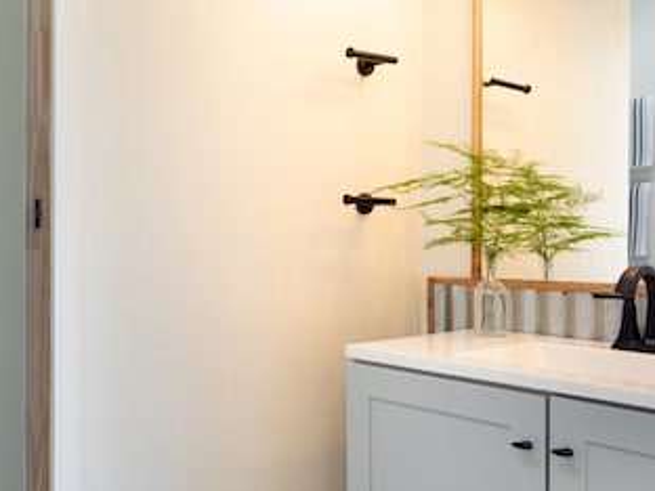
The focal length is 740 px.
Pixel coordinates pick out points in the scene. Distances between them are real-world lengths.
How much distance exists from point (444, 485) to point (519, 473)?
0.54 ft

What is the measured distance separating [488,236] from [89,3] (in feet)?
3.53

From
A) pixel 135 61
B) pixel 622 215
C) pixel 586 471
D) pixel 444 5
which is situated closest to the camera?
pixel 586 471

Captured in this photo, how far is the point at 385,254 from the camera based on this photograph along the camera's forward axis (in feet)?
6.82

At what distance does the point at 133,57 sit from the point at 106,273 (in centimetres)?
46

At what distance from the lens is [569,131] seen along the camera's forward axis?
6.25 feet

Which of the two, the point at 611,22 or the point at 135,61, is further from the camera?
the point at 611,22

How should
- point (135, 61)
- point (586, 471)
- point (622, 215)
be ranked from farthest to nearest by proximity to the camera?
point (622, 215)
point (135, 61)
point (586, 471)

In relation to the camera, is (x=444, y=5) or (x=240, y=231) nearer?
(x=240, y=231)

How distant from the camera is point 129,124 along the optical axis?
1.50m

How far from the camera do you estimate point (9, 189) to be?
2.39 meters

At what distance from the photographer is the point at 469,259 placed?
2.08 meters

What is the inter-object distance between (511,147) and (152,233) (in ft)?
3.24

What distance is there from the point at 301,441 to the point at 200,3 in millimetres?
1084

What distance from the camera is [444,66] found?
6.99ft

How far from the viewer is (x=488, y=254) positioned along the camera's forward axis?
1.87 meters

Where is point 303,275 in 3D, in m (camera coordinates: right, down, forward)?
(-0.07, 0.08, 1.86)

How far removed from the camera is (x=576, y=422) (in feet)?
4.20

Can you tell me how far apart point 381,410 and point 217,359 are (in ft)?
1.26

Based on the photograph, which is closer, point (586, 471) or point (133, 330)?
point (586, 471)

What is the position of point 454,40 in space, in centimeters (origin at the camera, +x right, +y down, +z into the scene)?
(34, -56, 210)

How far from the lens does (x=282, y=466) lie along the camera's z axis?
1.82 metres

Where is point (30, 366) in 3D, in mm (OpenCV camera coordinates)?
(-617, 251, 1459)
